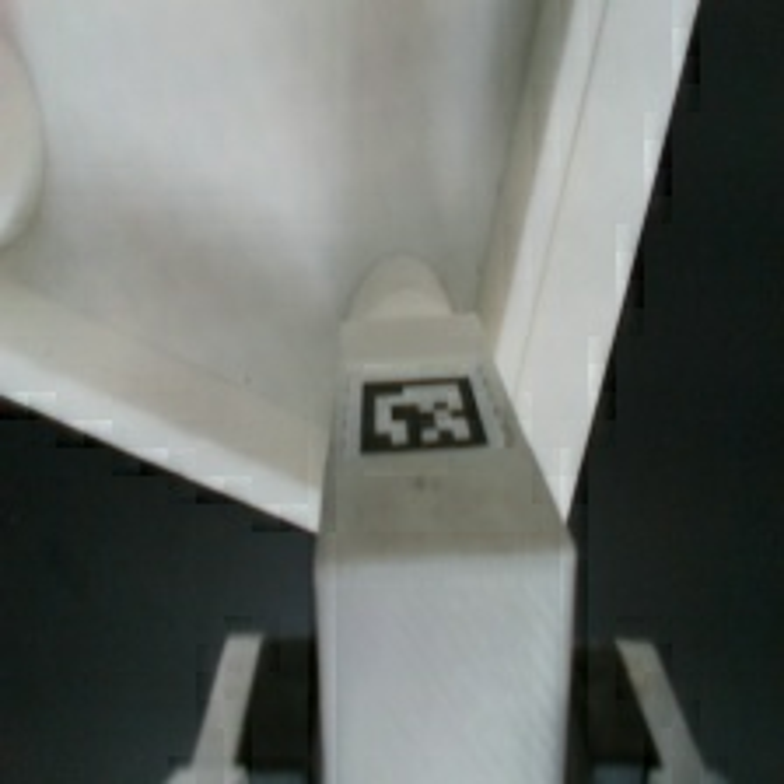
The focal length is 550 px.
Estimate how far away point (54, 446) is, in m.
0.16
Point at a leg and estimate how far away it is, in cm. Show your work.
Position in the image: (428, 526)
Opposite edges: (323, 523), (565, 523)
Apparent size = 565 - 323 = 242 px
Physical size ≈ 3.2 cm
Distance from the camera = focal length × physical size / apparent size = 550 × 3.2 / 242 = 7.3 cm
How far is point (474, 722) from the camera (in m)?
0.07
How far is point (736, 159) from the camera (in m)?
0.17
